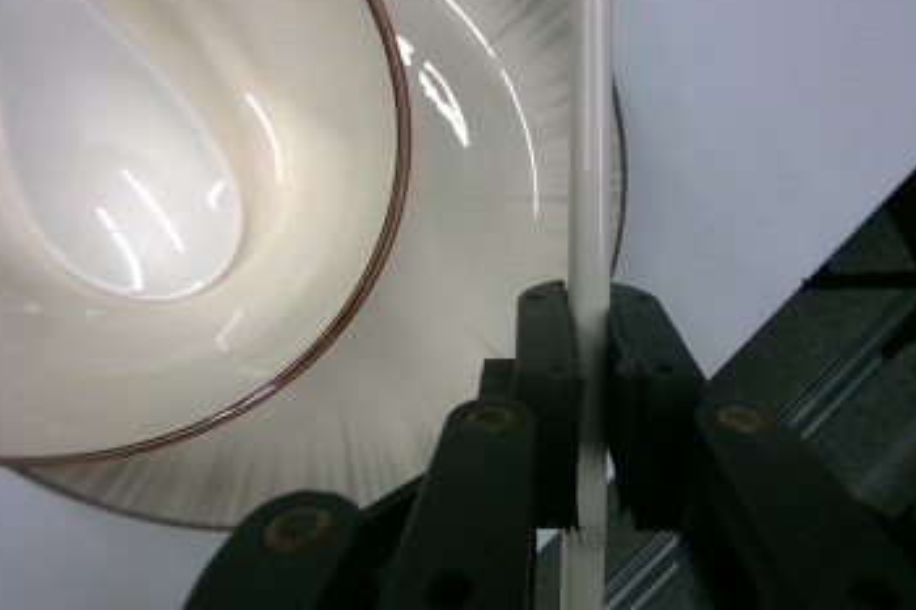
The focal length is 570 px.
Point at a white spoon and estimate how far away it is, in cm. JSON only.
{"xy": [126, 184], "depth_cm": 12.9}
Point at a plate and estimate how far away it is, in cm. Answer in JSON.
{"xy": [341, 435], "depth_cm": 16.4}
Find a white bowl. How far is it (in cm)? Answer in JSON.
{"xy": [113, 373], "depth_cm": 13.9}
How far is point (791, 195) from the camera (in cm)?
21.7
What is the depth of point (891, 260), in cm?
101.1
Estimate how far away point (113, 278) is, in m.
0.136
